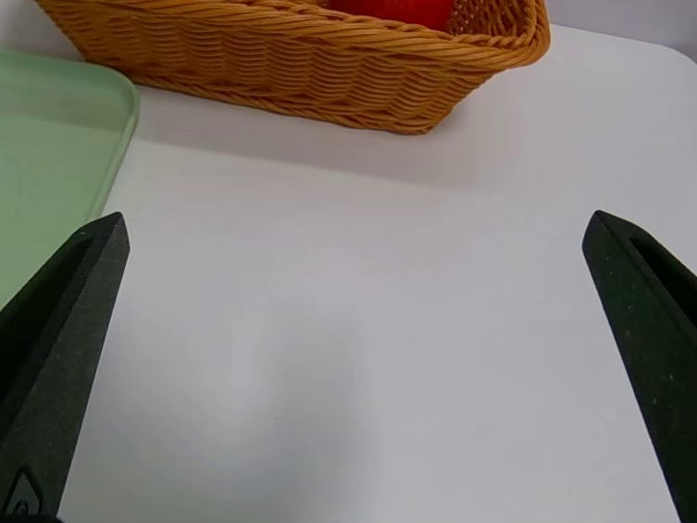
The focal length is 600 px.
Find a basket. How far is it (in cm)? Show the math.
Location: (274, 53)
Endpoints: (57, 26), (547, 26)
Span in pixels = 547 - 57 = 490 px
True span: about 26.3 cm
Distance = focal length * true span / span in pixels = 600 * 26.3 / 490 = 32.2 cm
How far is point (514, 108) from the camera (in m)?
0.417
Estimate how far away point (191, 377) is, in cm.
26.3
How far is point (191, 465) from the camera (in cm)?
24.0
